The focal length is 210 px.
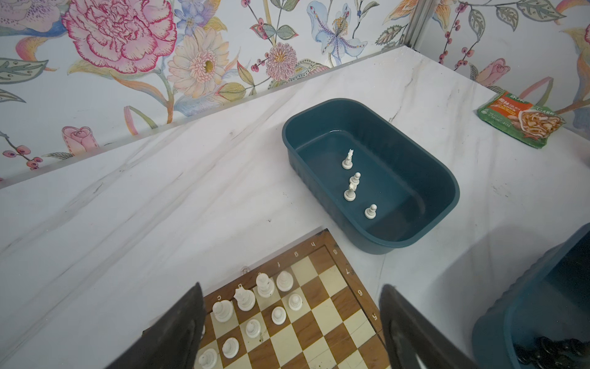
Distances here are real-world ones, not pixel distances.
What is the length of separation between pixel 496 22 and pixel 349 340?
0.742 metres

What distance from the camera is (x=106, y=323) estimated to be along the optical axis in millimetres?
243

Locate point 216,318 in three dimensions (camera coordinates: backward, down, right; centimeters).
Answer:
(-23.1, 13.7, -8.7)

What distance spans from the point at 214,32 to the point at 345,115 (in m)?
0.305

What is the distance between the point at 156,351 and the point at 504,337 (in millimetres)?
265

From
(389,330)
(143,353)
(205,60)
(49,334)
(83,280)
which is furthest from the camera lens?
(205,60)

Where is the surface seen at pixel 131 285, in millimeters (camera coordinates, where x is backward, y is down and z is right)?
(-265, 120, -208)

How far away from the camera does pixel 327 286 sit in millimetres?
253

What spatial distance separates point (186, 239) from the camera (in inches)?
11.78

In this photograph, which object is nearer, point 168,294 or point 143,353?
point 143,353

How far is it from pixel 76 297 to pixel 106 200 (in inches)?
5.30

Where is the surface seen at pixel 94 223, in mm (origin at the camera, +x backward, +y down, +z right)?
(-311, 55, -303)

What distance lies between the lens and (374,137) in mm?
365

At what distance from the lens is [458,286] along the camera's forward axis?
0.268m

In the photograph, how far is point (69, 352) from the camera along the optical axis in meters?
0.229

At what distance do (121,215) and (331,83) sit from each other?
500 millimetres

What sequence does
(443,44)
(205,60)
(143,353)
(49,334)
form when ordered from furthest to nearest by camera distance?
(443,44) → (205,60) → (49,334) → (143,353)

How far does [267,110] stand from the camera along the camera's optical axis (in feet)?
1.506

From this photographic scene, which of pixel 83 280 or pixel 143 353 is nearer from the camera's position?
pixel 143 353

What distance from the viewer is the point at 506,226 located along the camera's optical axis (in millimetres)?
313

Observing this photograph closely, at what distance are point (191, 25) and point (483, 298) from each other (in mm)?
600

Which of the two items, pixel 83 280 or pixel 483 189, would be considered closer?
pixel 83 280

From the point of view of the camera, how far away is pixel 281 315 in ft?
0.760
